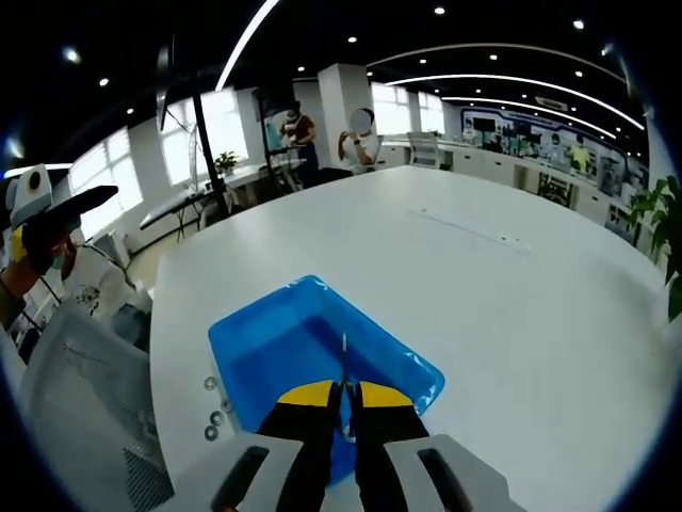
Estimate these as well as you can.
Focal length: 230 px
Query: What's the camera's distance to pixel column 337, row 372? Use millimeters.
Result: 188 mm
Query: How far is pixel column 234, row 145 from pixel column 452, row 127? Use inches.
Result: 256.2 in
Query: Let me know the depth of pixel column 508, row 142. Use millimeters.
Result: 3247 mm
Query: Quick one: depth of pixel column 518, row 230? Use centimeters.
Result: 37.6 cm
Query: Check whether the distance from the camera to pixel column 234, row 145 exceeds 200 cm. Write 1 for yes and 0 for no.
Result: 1
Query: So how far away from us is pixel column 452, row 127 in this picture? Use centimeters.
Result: 564.1 cm
